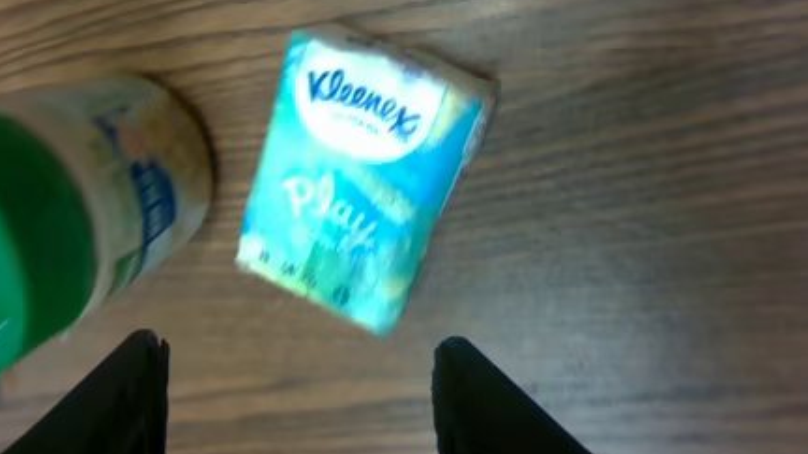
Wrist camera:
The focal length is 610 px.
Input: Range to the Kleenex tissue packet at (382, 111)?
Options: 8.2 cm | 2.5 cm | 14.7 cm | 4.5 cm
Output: 14.7 cm
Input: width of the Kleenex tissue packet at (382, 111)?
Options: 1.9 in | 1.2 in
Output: 1.9 in
